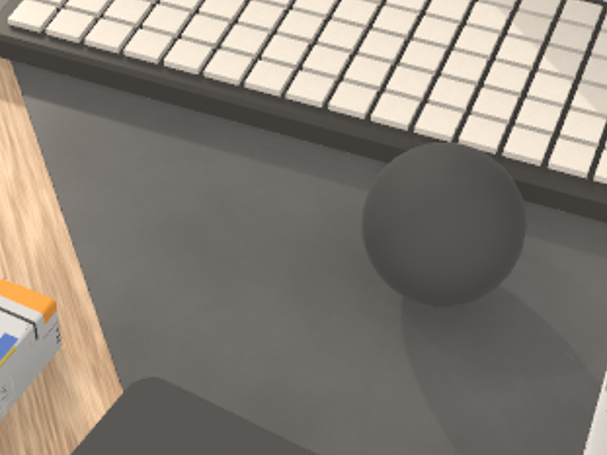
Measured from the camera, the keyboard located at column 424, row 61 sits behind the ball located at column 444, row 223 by 11.9cm.
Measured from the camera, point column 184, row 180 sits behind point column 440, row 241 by 8.8cm.
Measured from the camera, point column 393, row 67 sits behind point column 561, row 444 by 12.2cm.
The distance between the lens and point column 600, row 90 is 63.4cm.
